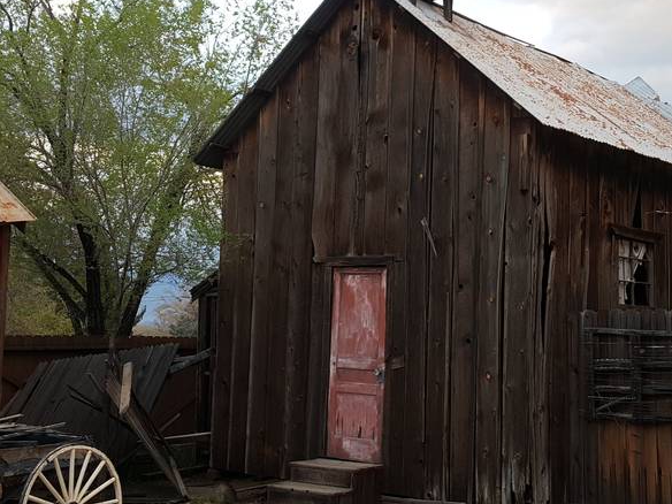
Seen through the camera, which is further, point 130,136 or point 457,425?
point 130,136

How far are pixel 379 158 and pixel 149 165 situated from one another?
4.21 m

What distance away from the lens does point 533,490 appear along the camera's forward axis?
10753mm

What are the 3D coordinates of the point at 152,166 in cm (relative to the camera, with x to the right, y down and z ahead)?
(-275, -129, 1505)

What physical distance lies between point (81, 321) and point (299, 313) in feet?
20.7

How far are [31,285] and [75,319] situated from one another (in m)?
3.05

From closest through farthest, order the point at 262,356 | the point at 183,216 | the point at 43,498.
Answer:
the point at 43,498 → the point at 262,356 → the point at 183,216

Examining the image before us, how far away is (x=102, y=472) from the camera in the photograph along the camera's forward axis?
38.7ft

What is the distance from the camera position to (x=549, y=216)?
11.1m

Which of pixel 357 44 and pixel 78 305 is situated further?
pixel 78 305

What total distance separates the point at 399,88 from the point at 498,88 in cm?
164

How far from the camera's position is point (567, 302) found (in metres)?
11.4

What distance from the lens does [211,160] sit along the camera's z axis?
14.3 m

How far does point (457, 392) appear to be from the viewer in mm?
11400

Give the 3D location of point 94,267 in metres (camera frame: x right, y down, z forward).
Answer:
(-3.91, 0.25, 16.39)

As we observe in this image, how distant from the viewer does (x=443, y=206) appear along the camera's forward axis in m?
11.8

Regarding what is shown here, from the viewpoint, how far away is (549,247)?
11.1 metres

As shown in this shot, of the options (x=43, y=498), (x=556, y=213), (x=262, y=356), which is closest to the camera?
(x=43, y=498)

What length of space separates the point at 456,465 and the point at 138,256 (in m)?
6.90

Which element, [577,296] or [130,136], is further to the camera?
[130,136]

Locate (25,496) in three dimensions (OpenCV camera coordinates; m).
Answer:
(-2.59, 2.04, 8.56)

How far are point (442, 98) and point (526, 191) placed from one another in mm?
1672

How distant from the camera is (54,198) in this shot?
15819mm
